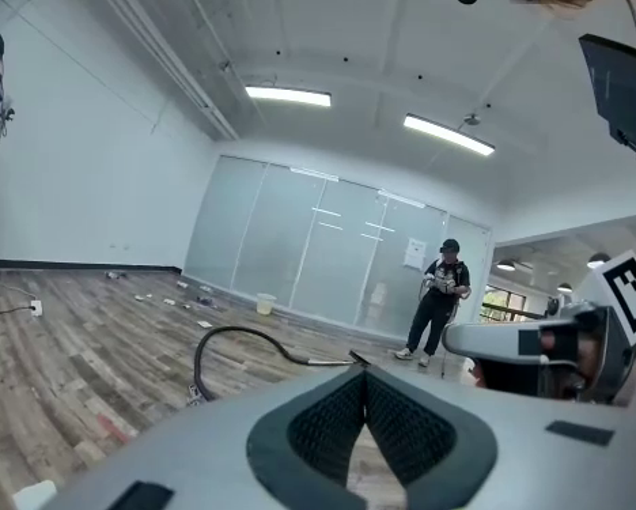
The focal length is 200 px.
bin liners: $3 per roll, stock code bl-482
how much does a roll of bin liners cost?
a roll of bin liners costs $3.

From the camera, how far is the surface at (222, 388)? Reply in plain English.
From where the picture was taken, the surface at (222, 388) is about 1.20 meters away.

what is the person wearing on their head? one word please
cap

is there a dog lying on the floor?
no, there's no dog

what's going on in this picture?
a gripper's dark jaws are in the foreground of a mostly empty room with a wood-look floor, scattered bits of litter, frosted glass panels and someone dressed in dark clothes standing at the back.

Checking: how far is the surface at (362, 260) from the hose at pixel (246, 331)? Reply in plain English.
Measured point to point, the surface at (362, 260) and the hose at pixel (246, 331) are 2.03 meters apart.

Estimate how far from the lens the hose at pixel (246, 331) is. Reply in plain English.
The distance between the lens and the hose at pixel (246, 331) is 2.19 meters.

